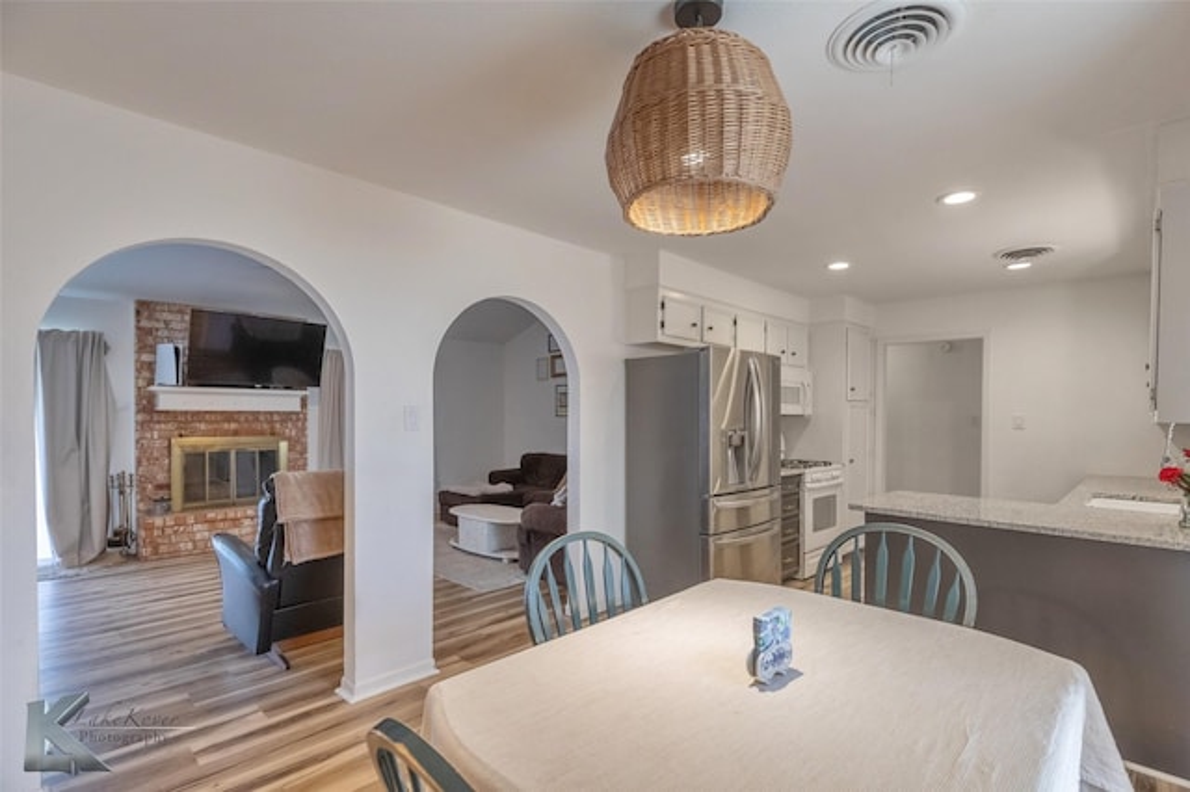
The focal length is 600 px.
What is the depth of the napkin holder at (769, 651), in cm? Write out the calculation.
Edge pixels: (772, 608), (771, 683)
True size ≈ 16.0 cm
Size in pixels = √((772 - 771)² + (683 - 608)²) = 75 px
Depth = focal length · true size / size in pixels = 600 · 16.0 / 75 = 128.0 cm
